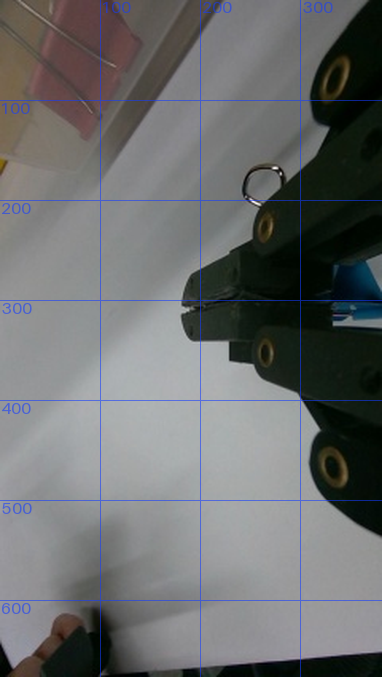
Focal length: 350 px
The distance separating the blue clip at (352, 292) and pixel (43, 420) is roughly 22.5 cm.
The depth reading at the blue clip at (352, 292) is 8.9 cm.
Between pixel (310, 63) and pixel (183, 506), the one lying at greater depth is pixel (183, 506).
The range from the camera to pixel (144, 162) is 16.7 cm.
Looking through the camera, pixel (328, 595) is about 15.5 cm away.
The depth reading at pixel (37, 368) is 23.8 cm.
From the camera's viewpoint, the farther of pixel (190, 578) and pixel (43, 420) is pixel (43, 420).
